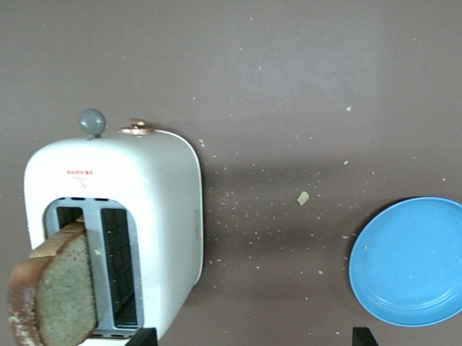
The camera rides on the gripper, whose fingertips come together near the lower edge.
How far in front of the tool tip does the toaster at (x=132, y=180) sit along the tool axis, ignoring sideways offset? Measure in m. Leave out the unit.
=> 0.14
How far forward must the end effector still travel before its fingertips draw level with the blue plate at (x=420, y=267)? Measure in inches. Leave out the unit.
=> 12
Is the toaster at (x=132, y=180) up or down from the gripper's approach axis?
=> up
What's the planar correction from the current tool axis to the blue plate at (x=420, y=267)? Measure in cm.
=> right 22, down 5
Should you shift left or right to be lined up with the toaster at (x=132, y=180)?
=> left
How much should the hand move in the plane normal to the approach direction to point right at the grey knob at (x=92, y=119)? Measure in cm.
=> left 16, up 13
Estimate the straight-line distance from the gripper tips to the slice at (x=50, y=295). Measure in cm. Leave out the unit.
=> 21
